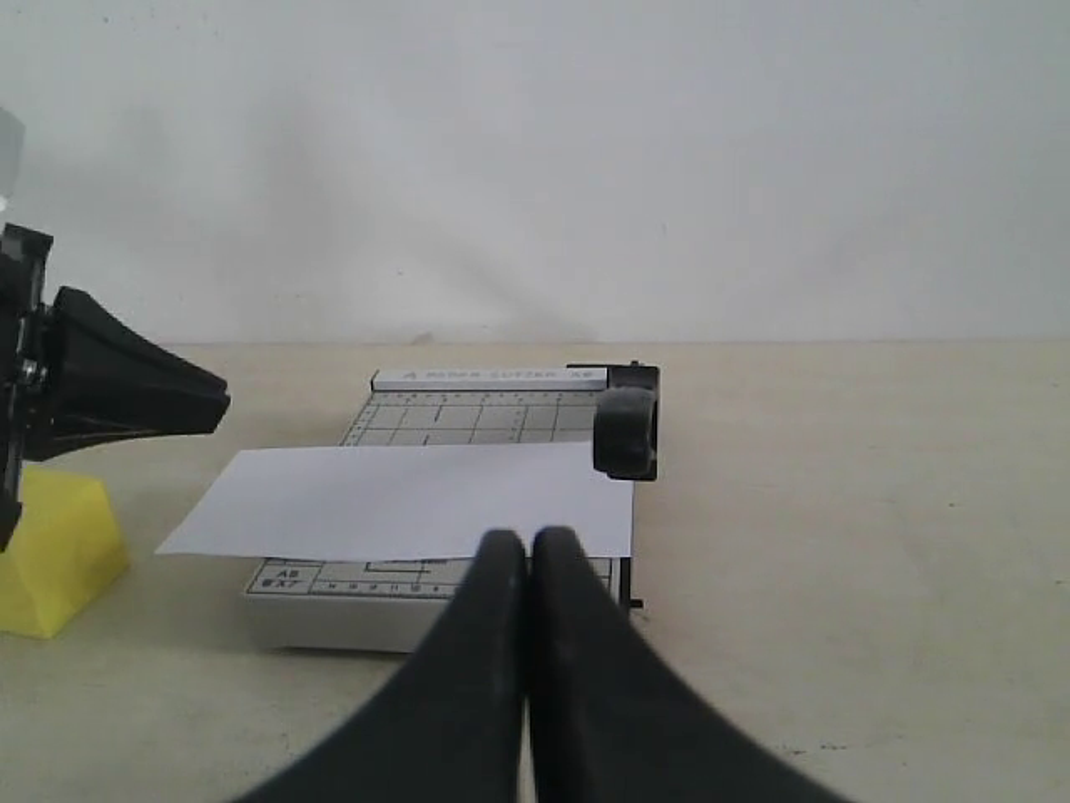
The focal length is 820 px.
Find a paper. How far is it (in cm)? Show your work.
Position in the image: (331, 502)
Opposite edges: (197, 506), (631, 498)
Size in pixels = √((631 − 197)² + (506 − 498)²) = 434 px
True size ≈ 24.0 cm
Depth = focal length × true size / size in pixels = 820 × 24.0 / 434 = 45.3 cm
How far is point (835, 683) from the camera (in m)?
0.367
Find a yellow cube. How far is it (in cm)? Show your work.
Position in the image: (64, 556)
Opposite edges: (46, 638), (83, 475)
Size in pixels = √((83 − 46)² + (638 − 475)²) = 167 px
True size ≈ 8.5 cm
Depth = focal length × true size / size in pixels = 820 × 8.5 / 167 = 41.7 cm
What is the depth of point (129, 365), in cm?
31.4
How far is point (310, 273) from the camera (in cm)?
72.7
